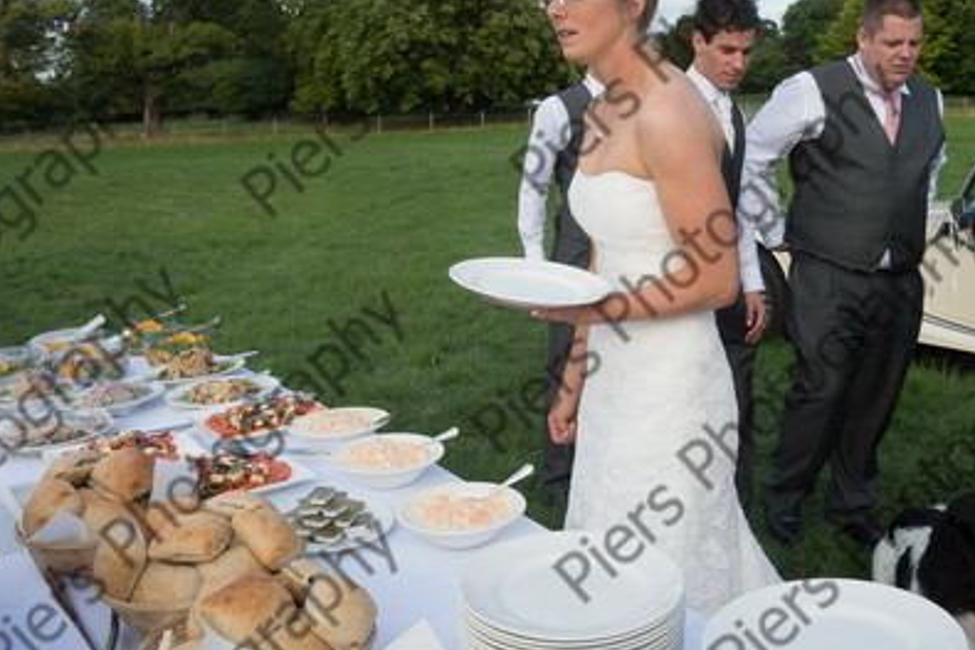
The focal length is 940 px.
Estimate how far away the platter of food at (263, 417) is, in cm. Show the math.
Edge pixels: (211, 431), (315, 398)
Physical size ≈ 32.4 cm
Apparent size = √((315 − 211)² + (431 − 398)²) = 109 px
Distance = focal length × physical size / apparent size = 940 × 32.4 / 109 = 279.4 cm
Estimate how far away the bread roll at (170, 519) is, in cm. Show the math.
Edge pixels: (147, 510), (197, 510)
Physical size ≈ 9.5 cm
Apparent size = 197 − 147 = 50 px
Distance = focal length × physical size / apparent size = 940 × 9.5 / 50 = 178.6 cm
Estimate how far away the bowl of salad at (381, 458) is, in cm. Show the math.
Edge pixels: (331, 464), (443, 455)
Physical size ≈ 28.7 cm
Apparent size = √((443 − 331)² + (464 − 455)²) = 112 px
Distance = focal length × physical size / apparent size = 940 × 28.7 / 112 = 240.9 cm
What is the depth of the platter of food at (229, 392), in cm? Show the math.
Edge pixels: (166, 402), (278, 380)
Physical size ≈ 37.5 cm
Apparent size = √((278 − 166)² + (402 − 380)²) = 114 px
Distance = focal length × physical size / apparent size = 940 × 37.5 / 114 = 309.2 cm
